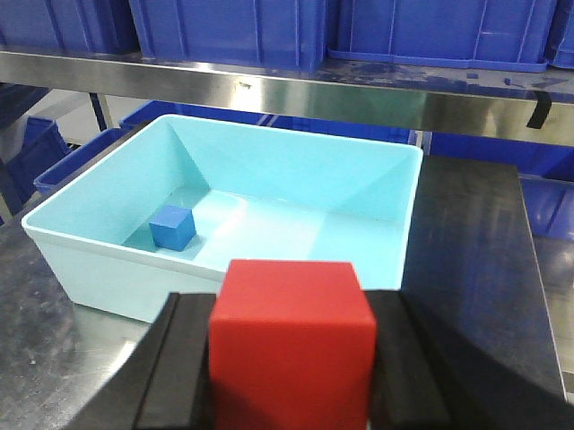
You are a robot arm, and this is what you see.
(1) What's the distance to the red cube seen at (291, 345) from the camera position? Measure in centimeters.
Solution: Its depth is about 8.8 centimeters.
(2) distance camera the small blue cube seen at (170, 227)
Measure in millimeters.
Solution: The camera is 474 millimeters from the small blue cube seen at (170, 227).
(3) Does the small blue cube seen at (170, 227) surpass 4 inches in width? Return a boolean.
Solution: false
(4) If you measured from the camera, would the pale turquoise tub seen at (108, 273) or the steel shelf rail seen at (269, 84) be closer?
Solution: It's the pale turquoise tub.
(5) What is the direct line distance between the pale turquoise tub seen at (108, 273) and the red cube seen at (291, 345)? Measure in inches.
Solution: approx 13.0 inches
